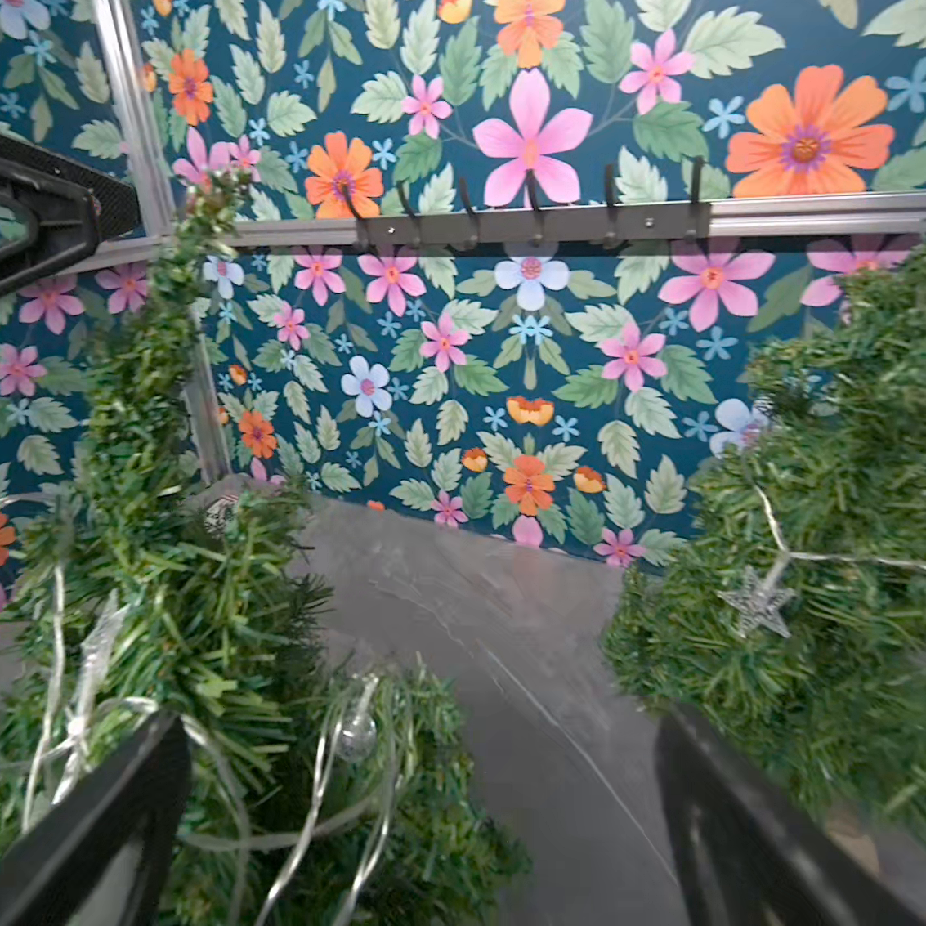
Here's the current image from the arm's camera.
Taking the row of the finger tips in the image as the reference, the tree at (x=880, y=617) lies above it.
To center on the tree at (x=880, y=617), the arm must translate right.
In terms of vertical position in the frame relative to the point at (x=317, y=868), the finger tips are further up.
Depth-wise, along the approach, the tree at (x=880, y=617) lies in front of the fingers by 111 millimetres.
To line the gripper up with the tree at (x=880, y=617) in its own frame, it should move 196 millimetres right and 83 millimetres down.
